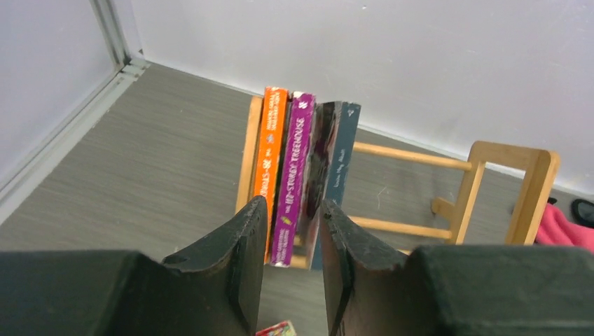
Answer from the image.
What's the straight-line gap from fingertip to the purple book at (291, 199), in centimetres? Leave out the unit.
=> 18.3
